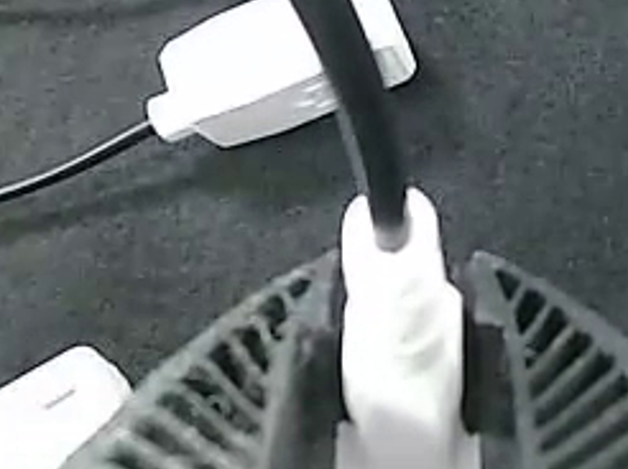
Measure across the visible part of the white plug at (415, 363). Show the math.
Physical size: about 1.3 cm
Opposite edges: (340, 363), (463, 363)
Size in the image = 463 - 340 = 123 px
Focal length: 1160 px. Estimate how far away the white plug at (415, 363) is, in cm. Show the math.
Depth = focal length * physical size / size in the image = 1160 * 1.3 / 123 = 12.3 cm
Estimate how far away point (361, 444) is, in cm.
12.3
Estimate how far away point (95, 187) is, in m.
0.259
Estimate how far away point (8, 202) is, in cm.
26.1
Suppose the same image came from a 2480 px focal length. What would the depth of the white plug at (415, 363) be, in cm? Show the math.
Depth = focal length * physical size / size in the image = 2480 * 1.3 / 123 = 26.2 cm
